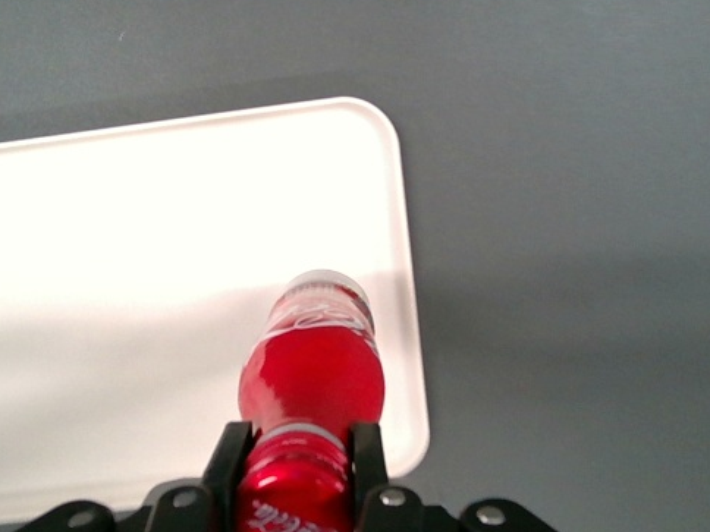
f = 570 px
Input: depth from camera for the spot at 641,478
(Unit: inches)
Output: 17.3 in.
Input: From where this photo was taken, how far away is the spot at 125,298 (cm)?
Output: 39.0 cm.
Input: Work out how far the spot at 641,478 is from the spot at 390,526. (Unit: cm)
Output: 41.9 cm.
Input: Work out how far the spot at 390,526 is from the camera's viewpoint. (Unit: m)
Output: 0.100 m.
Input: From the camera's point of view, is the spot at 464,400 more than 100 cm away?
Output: No.
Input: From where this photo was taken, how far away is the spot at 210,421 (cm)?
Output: 41.1 cm.
